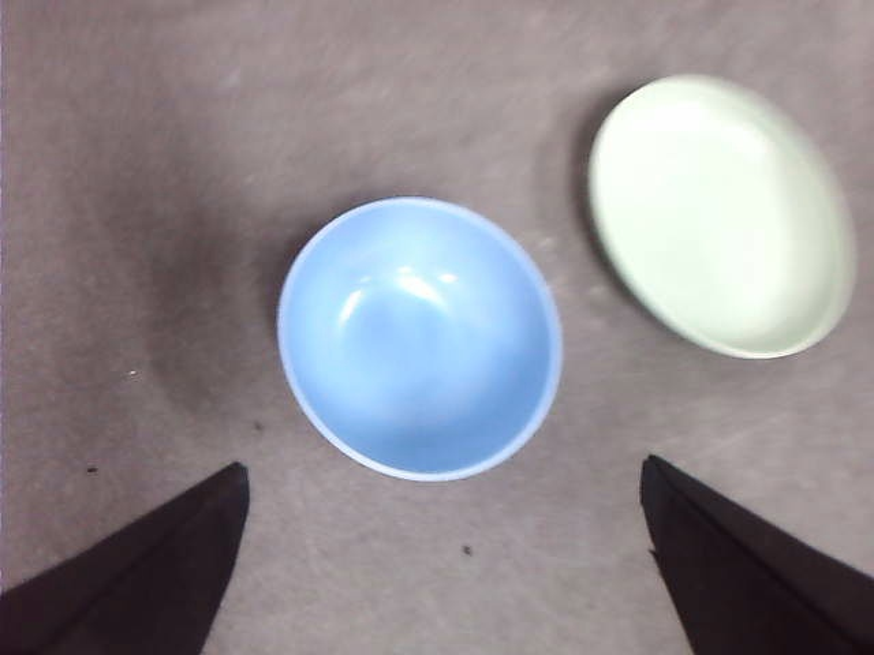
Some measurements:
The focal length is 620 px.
fingertips → the bowl at [419, 340]: 218 mm
fingertips → the plate at [723, 216]: 384 mm
